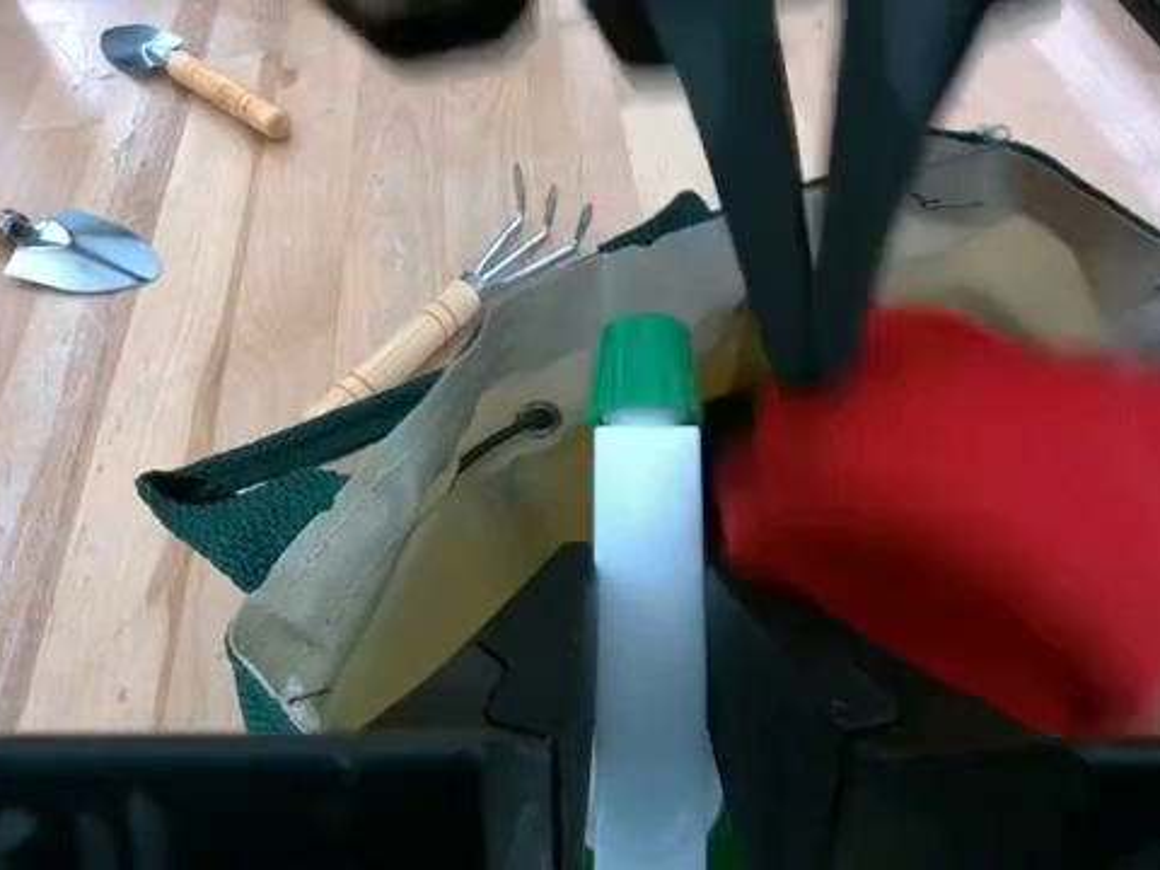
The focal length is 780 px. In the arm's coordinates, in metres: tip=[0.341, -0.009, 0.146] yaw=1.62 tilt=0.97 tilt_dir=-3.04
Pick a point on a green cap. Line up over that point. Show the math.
Green cap: at (646, 383)
Where the gripper would land: (635, 571)
Gap right in the image ≈ 0.002 m
Gap up in the image ≈ 0.018 m
Image right, in the arm's axes = (cos(yaw), sin(yaw)) = (cos(1.62), sin(1.62)) = (-0.049, 0.999)
Image up, in the arm's axes = (-sin(yaw), cos(yaw)) = (-0.999, -0.049)
Move = gap right × image right + gap up × image up = 0.002 × (-0.049, 0.999) + 0.018 × (-0.999, -0.049) = (-0.018, 0.001) m
New position = tip + move = (0.341, -0.009) + (-0.018, 0.001) = (0.323, -0.008) m
Length of the move = √((-0.018)² + 0.001²) = 0.018 m
Lined up before the move (within 0.02 m)? 0.018 < 0.02, so yes
